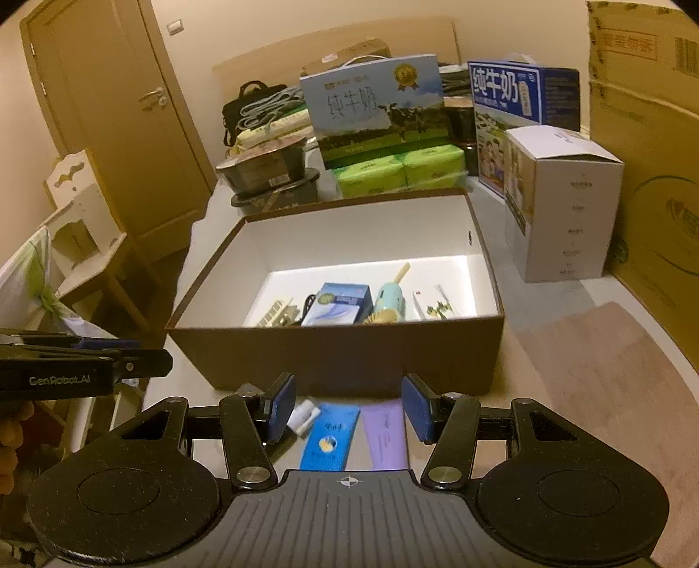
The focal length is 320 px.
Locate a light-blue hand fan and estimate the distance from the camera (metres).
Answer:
[389,304], 0.396 metres

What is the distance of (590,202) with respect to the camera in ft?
1.02

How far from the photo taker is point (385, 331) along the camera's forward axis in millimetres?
262

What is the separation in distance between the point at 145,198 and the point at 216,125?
63.6 cm

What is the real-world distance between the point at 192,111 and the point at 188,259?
1277 millimetres

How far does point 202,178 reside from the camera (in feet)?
5.54

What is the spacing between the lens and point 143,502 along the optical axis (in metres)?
0.04

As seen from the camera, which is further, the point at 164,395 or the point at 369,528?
the point at 164,395

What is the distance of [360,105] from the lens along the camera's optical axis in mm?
547

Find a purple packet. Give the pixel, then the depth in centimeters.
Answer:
(387,433), 29.0 centimeters

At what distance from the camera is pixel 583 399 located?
269 mm

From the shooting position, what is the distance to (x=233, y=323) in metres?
0.46

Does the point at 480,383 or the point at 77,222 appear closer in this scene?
the point at 480,383

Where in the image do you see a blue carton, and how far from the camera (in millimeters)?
(339,304), 404 millimeters

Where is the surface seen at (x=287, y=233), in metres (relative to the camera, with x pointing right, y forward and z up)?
(-0.097, 0.502, 0.108)

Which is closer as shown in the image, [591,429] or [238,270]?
[591,429]

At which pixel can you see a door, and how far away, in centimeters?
[118,109], 126.1 centimeters

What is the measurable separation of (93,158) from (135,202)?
0.53m

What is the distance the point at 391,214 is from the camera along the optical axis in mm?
452

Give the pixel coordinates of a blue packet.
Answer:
(332, 437)

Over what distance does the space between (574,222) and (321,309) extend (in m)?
0.35

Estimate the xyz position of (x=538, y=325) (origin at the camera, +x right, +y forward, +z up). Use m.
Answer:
(0.233, 0.356, -0.029)
